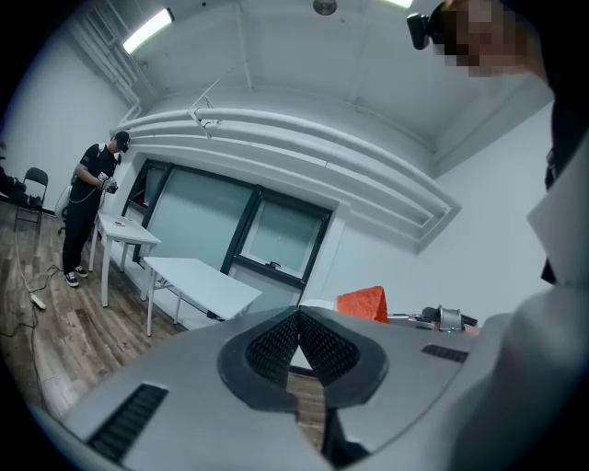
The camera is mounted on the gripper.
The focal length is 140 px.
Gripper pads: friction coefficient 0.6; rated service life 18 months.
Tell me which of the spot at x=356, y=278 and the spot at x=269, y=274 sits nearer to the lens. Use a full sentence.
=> The spot at x=356, y=278 and the spot at x=269, y=274 differ in depth, and the closer of them is the spot at x=356, y=278.
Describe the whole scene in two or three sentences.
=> A wide fisheye view shows a pale room with pipes along the upper wall, dark-framed windows and a wood-look floor. A person in dark clothes and a cap stands by white tables on the left, and another person, whose face is pixelated, leans in at the upper right. A grey gripper with dark ridged pads fills the foreground, with a bright orange-red object and a metallic item just beyond it.
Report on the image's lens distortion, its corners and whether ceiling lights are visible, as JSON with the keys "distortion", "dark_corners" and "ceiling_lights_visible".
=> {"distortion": "strong fisheye", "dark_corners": true, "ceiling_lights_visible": true}
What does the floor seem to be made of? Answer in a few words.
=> Wood or wood-look planks
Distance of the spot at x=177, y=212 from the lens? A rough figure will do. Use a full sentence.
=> Measured from the camera, the spot at x=177, y=212 is 159 cm away.
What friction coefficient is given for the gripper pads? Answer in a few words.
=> 0.6
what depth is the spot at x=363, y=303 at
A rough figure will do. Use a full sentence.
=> The range from the camera to the spot at x=363, y=303 is 15 cm.
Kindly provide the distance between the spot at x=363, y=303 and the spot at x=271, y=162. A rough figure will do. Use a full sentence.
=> The 3D distance between the spot at x=363, y=303 and the spot at x=271, y=162 comes to 151 cm.
